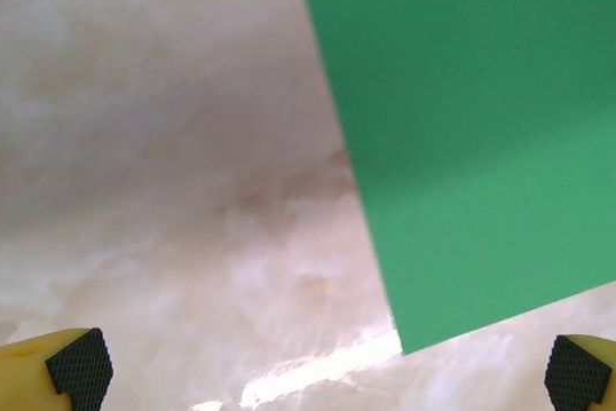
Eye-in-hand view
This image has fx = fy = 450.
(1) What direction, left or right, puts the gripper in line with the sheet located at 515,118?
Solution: right
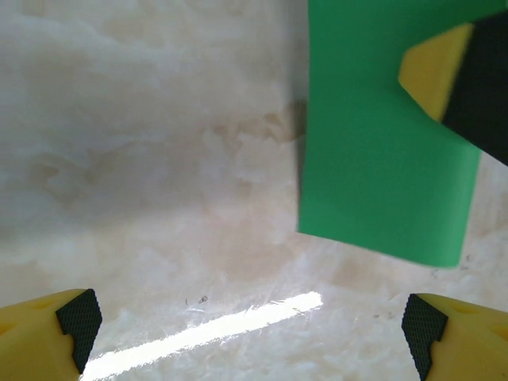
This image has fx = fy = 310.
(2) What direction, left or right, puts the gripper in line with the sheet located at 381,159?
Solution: right
